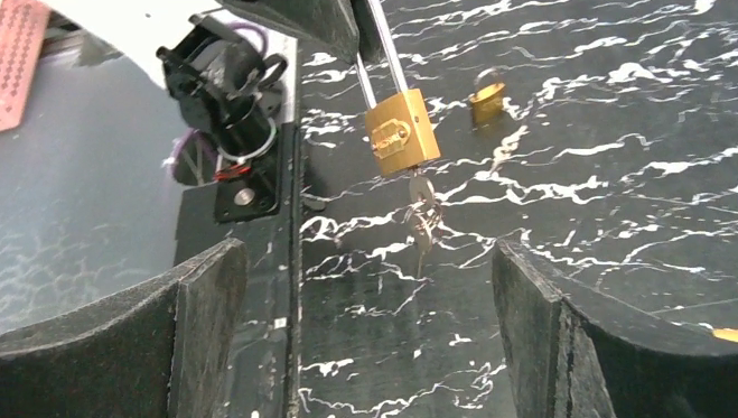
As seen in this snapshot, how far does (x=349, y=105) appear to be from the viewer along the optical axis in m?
0.555

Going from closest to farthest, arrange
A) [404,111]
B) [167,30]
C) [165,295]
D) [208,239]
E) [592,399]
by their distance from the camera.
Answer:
[592,399]
[165,295]
[404,111]
[167,30]
[208,239]

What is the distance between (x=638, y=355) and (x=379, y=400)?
335mm

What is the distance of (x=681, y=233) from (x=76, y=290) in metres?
0.563

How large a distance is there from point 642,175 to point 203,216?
42.8 cm

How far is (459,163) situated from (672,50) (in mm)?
260

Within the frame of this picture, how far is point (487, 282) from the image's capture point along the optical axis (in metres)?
0.399

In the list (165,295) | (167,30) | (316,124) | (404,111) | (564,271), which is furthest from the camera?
(316,124)

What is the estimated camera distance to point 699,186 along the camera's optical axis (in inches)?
15.69

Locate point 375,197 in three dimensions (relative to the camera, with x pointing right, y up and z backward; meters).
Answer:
(0.007, 0.011, -0.474)

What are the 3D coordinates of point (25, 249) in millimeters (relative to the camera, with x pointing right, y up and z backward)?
(-380, -44, -554)

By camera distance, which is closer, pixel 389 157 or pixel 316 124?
pixel 389 157

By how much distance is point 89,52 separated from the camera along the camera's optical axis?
0.760 m

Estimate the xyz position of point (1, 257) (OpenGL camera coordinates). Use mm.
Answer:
(-406, -53, -556)

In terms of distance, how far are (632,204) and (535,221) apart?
8.2 cm

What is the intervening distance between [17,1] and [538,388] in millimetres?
945

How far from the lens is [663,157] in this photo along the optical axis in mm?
422

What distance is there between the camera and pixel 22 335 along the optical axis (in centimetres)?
7.9

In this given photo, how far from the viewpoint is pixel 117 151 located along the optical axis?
1.998ft

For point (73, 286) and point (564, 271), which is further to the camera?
point (73, 286)

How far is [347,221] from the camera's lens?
468mm

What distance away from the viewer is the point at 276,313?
0.434 m

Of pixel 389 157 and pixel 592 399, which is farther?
pixel 389 157
